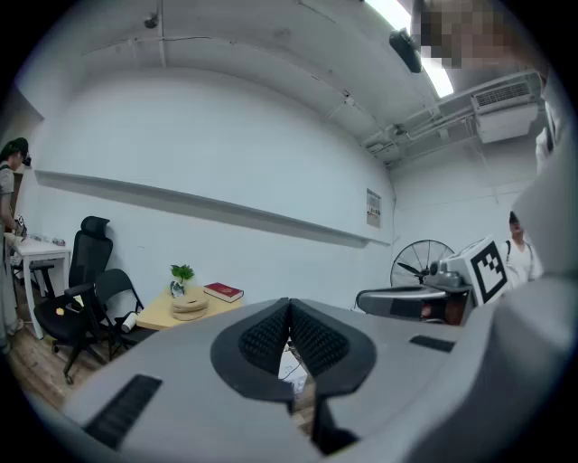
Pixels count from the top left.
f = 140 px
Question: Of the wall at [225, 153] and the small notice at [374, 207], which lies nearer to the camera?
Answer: The wall.

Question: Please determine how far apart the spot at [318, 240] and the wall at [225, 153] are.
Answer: 136 cm.

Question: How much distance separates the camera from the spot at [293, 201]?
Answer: 133 cm.

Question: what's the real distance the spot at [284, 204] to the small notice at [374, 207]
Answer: 161 cm.

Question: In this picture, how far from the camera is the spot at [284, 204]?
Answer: 128 cm.

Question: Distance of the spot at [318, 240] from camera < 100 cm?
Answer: Nope.

